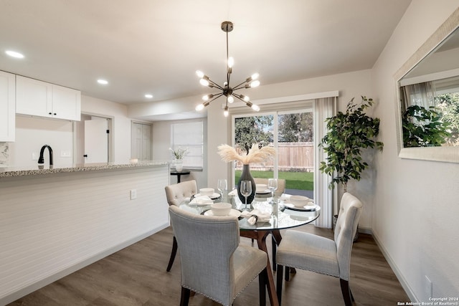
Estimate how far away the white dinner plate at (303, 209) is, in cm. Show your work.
Endpoints: (284, 207), (317, 207)
Actual span ≈ 29.7 cm
Span in the image = 317 − 284 = 33 px
Focal length ≈ 210 px
Depth = focal length × actual span ÷ span in the image = 210 × 29.7 ÷ 33 = 189.0 cm
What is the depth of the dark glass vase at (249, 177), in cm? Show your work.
Endpoints: (247, 164), (247, 204)
Actual span ≈ 38.8 cm
Span in the image = 204 − 164 = 40 px
Depth = focal length × actual span ÷ span in the image = 210 × 38.8 ÷ 40 = 203.7 cm
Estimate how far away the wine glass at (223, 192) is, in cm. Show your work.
Endpoints: (222, 179), (222, 202)
Actual span ≈ 24.2 cm
Span in the image = 202 − 179 = 23 px
Depth = focal length × actual span ÷ span in the image = 210 × 24.2 ÷ 23 = 221.0 cm
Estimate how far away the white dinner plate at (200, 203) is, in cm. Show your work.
Endpoints: (188, 203), (213, 203)
Actual span ≈ 23.6 cm
Span in the image = 213 − 188 = 25 px
Depth = focal length × actual span ÷ span in the image = 210 × 23.6 ÷ 25 = 198.2 cm
